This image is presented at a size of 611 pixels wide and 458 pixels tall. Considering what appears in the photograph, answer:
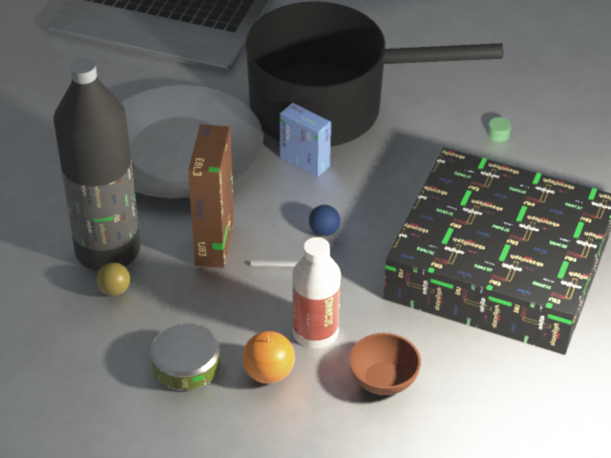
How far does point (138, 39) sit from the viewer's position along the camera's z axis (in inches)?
85.89

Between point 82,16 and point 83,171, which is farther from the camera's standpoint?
point 82,16

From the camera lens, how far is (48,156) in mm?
2009

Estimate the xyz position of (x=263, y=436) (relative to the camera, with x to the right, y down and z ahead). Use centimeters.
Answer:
(-4.9, 24.6, 166.6)

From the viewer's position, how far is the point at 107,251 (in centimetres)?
182.6

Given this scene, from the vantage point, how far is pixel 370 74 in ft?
6.47

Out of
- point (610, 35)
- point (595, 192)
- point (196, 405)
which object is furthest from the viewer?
point (610, 35)

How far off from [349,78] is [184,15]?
296mm

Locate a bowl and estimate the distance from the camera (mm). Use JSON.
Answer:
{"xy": [385, 363], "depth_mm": 1741}

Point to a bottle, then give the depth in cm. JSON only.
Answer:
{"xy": [315, 296], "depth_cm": 169.2}

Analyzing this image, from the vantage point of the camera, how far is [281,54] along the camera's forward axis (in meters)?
2.13

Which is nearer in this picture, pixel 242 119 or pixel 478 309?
pixel 478 309

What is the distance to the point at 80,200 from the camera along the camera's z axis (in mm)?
1765

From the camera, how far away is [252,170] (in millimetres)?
1992

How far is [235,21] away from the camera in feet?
7.26

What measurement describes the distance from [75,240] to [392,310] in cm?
42.3

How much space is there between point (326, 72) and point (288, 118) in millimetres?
222

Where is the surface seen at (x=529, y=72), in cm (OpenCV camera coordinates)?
(34.3, -24.1, 215.0)

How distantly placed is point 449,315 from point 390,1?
0.68 meters
